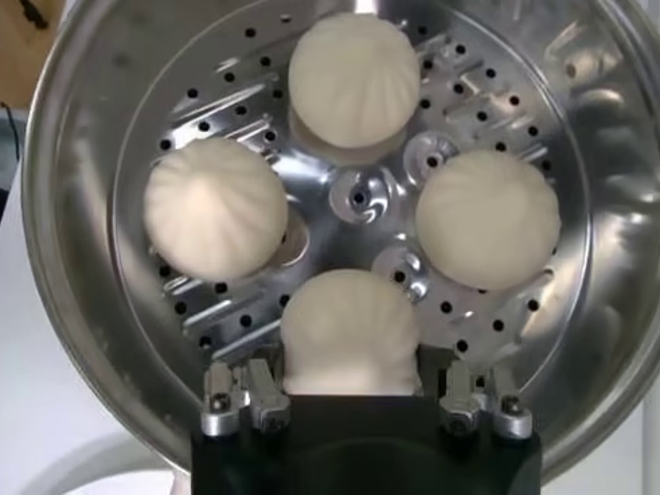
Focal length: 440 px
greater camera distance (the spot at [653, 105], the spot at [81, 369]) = spot at [653, 105]
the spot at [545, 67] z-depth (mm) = 268
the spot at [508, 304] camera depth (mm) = 253
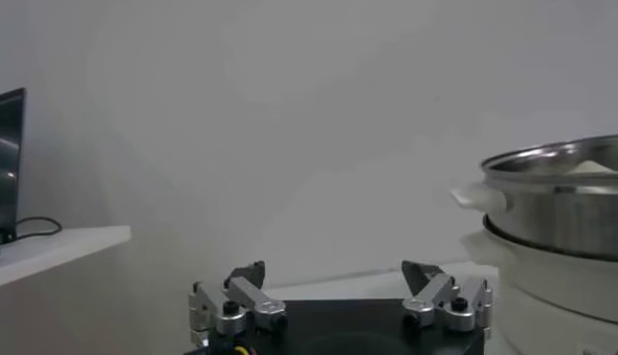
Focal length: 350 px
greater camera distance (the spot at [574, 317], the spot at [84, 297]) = spot at [84, 297]
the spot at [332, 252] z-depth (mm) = 717
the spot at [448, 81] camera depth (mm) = 649
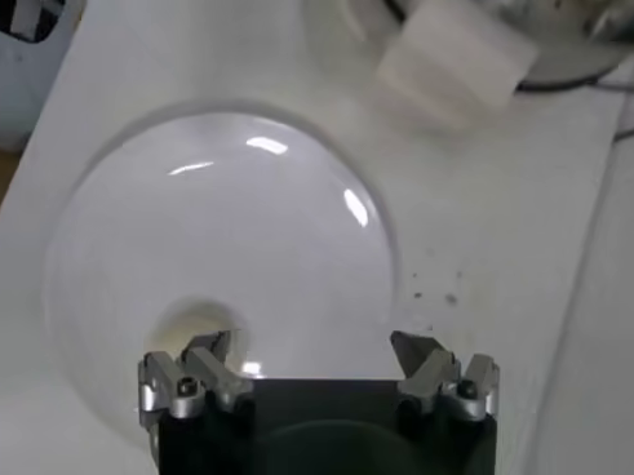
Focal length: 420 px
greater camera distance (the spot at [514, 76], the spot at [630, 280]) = spot at [630, 280]
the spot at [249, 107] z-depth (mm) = 419
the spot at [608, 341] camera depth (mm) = 503
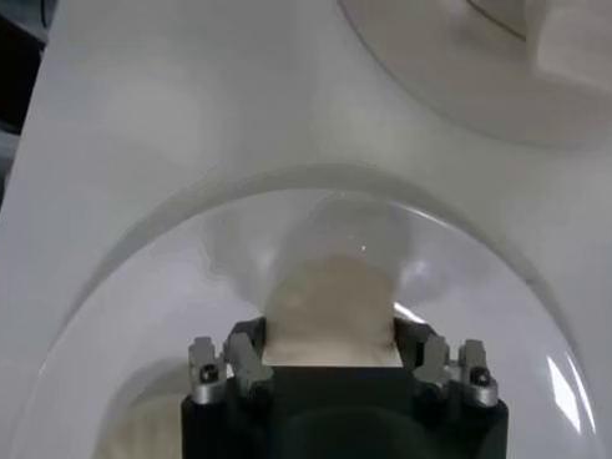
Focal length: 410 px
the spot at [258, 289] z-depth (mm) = 241
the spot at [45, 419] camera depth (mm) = 216
